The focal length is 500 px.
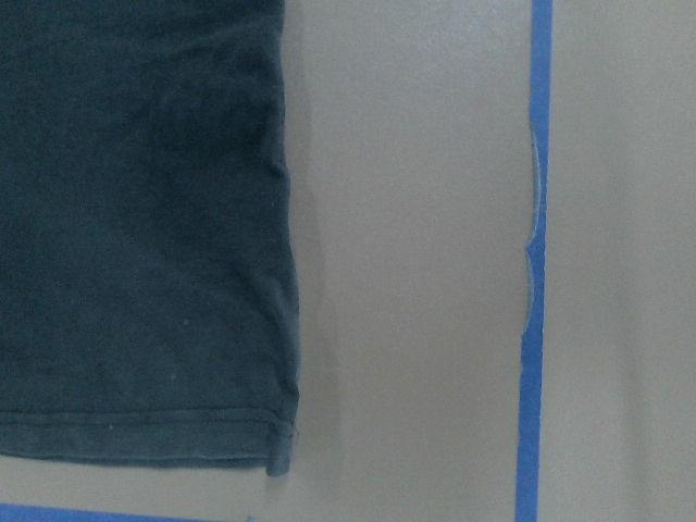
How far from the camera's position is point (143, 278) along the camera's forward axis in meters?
0.242

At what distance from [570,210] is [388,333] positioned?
104mm

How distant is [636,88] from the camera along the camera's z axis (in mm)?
240

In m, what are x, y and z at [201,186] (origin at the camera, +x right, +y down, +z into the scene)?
(-0.072, -0.035, 0.244)

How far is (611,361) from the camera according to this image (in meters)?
0.232

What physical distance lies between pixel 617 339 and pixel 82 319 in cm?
25.3

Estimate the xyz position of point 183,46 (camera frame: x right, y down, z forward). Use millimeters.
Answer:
(-83, -106, 251)

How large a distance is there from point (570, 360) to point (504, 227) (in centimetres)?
6.9

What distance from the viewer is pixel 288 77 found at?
25.0 cm

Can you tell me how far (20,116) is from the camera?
253 millimetres

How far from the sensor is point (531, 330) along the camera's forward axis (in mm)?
235

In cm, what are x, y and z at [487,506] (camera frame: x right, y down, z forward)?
(6.3, 11.3, 23.1)

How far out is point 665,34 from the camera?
0.242 metres

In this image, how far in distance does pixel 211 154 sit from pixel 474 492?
202mm

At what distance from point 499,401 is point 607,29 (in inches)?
7.33

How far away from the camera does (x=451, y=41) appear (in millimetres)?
247

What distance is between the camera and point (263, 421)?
0.233 m

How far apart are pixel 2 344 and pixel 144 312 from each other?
7.2 centimetres
